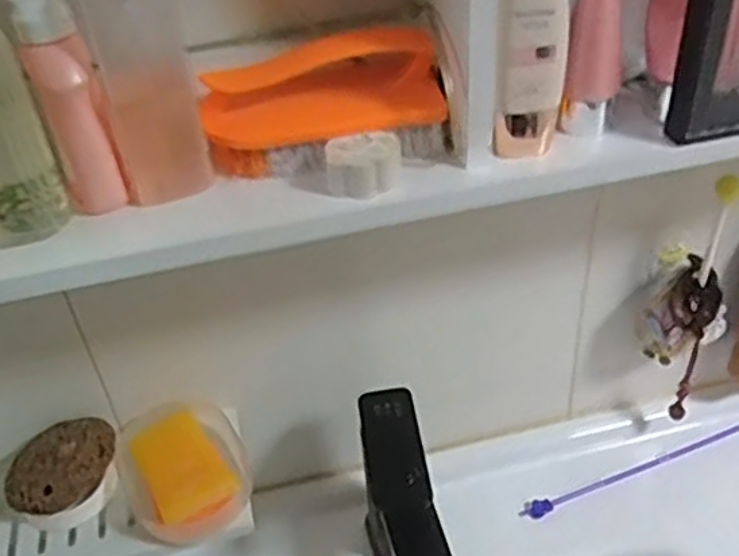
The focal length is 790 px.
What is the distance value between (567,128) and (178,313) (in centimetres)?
30.7

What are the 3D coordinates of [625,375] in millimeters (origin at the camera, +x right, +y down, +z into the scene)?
(242, 92, 747)

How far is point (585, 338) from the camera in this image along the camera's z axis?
2.394ft

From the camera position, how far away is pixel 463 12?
0.400 metres

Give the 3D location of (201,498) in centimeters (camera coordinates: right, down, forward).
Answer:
(-12.0, 15.8, 56.6)

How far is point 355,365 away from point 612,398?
0.263 meters

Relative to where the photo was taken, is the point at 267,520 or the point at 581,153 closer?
the point at 581,153

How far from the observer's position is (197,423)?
2.073 ft

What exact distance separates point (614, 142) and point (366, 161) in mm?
156

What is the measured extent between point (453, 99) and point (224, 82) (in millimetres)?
125

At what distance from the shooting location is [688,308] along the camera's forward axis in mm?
647

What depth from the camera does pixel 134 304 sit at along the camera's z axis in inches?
22.65

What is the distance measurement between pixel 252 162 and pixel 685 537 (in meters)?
0.509

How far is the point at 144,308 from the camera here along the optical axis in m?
0.580

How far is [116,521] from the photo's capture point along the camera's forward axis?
0.585 metres

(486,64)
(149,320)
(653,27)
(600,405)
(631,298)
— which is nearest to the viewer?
(486,64)

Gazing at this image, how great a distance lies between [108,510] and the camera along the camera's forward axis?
1.933 feet

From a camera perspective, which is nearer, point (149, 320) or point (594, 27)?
point (594, 27)

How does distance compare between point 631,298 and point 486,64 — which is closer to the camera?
point 486,64

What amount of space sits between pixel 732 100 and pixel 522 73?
13.1 centimetres

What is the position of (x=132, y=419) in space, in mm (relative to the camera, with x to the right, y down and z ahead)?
(-191, 114, 637)

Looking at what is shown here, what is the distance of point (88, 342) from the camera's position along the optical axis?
585 mm

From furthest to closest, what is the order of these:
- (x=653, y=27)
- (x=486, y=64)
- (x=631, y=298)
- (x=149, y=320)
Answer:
(x=631, y=298) → (x=149, y=320) → (x=653, y=27) → (x=486, y=64)
